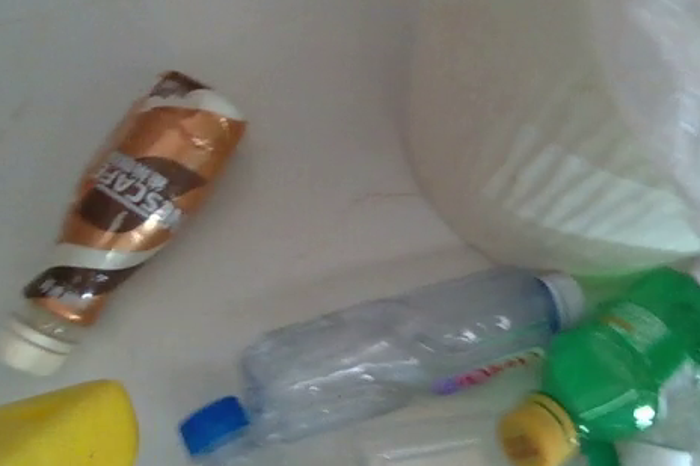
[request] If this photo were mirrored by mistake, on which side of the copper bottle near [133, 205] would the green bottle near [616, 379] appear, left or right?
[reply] left
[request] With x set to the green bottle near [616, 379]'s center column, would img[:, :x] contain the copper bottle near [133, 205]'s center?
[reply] yes
